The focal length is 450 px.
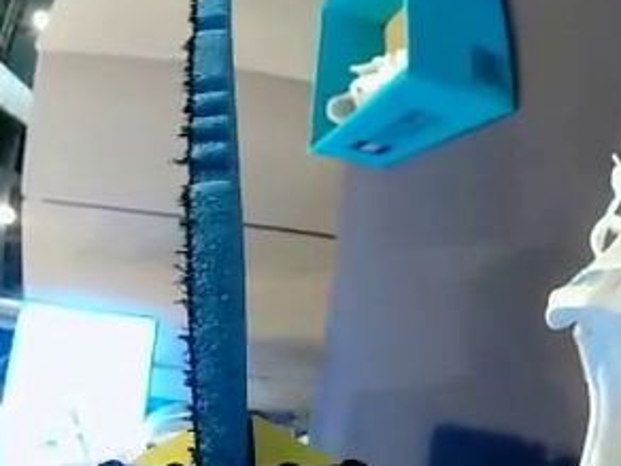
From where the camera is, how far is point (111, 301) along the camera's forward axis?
1.928 metres

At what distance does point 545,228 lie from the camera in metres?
0.396

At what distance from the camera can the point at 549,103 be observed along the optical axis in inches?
15.61

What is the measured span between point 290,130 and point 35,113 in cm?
114.2

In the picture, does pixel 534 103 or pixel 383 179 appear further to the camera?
pixel 383 179

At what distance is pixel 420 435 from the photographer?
0.542m

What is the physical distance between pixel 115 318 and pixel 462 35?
5.971 feet

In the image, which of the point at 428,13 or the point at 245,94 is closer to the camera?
the point at 428,13

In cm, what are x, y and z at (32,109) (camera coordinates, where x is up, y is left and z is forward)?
(56.8, 119.5, 164.6)

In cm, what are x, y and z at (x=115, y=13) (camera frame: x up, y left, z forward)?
(99.8, 82.3, 169.2)

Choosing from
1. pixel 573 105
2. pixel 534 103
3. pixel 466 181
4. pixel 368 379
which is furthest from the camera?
pixel 368 379

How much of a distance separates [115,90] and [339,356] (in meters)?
1.485

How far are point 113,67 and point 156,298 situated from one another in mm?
1069

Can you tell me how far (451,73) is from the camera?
0.430 m

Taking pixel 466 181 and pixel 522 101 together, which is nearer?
pixel 522 101

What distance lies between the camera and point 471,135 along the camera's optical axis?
53.8 centimetres

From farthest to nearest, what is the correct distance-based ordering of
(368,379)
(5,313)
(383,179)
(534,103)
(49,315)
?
(5,313) > (49,315) > (383,179) > (368,379) > (534,103)

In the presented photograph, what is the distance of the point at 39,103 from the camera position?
1647 mm

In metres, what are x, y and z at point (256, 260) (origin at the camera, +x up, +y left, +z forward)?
(-0.125, 0.245, 2.018)

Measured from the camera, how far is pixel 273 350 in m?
2.128

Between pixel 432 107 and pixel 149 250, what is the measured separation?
167.3cm

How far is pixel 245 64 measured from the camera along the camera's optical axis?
70.73 inches

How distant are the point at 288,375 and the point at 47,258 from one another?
1.313m
